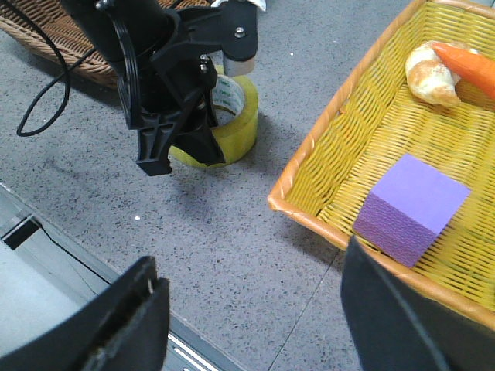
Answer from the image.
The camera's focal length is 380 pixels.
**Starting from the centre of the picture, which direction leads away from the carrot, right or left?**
Left.

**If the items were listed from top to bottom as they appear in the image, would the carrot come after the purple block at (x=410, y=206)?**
No.

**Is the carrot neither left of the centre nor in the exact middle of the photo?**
Yes.

